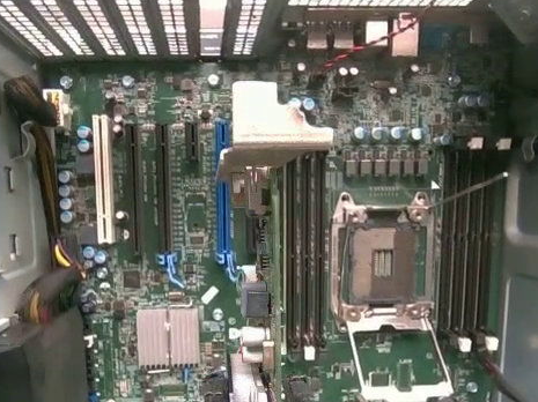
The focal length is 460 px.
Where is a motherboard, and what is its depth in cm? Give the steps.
Position in the image: (188, 268)
Edge pixels: (61, 227), (499, 233)
Apparent span = sqrt((499 - 61)^2 + (233 - 227)^2) = 438 px
True span ≈ 31.7 cm
Depth = focal length * true span / apparent span = 460 * 31.7 / 438 = 33.3 cm
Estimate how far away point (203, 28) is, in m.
0.254
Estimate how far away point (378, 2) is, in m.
0.271
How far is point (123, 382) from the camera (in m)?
0.334
